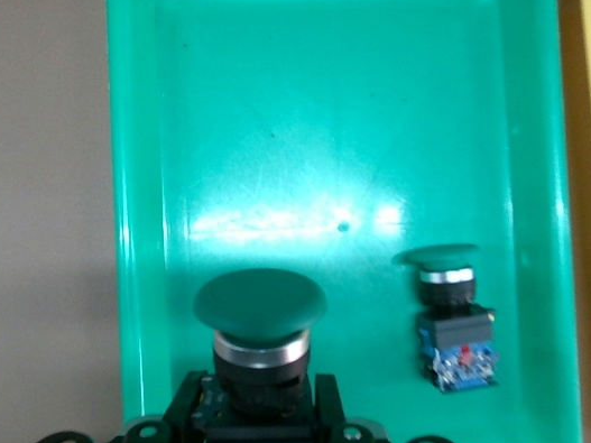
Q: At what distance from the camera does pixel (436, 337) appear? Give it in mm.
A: 235 millimeters
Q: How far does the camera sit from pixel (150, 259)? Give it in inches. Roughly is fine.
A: 10 inches
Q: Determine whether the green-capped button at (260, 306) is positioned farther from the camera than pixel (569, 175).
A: No
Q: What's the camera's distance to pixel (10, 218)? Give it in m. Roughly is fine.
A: 0.25 meters
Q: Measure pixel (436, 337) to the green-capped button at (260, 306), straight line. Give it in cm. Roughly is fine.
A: 14 centimeters
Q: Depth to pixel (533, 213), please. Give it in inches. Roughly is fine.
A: 10 inches
